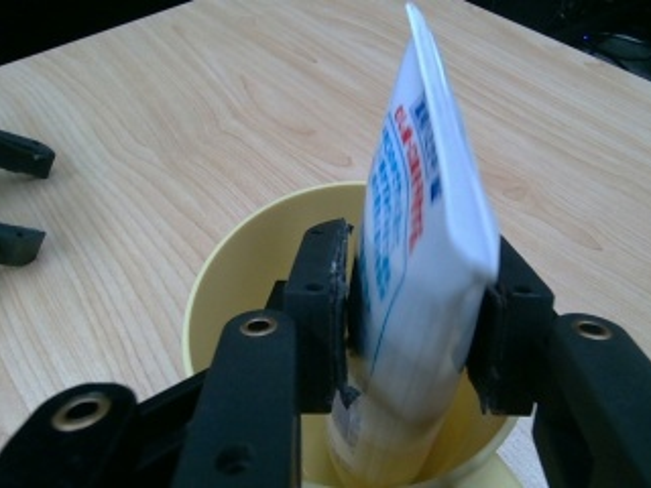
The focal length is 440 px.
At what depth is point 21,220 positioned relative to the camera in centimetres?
27.8

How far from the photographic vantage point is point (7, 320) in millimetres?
235

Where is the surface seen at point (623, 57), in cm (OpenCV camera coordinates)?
(103.5, -64.8, 144.2)

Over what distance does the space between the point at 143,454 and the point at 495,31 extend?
0.420 m

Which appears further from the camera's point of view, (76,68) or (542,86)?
(76,68)

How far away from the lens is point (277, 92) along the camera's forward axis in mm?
340

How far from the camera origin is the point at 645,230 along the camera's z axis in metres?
0.235

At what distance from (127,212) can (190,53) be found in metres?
0.179

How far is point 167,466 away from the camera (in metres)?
0.063

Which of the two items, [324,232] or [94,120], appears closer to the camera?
[324,232]

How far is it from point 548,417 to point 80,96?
0.389 metres

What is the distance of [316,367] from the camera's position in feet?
0.254

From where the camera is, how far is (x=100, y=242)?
0.262 m

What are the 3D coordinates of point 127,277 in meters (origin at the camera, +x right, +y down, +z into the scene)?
(-0.105, 0.018, 0.245)

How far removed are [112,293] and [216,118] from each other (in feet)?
0.482

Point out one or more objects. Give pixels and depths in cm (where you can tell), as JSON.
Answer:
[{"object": "yellow mug", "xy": [228, 265], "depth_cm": 12.8}, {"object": "white toothpaste tube", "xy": [422, 204]}]

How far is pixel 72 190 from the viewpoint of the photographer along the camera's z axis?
291mm

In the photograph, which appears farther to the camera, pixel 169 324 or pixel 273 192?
pixel 273 192
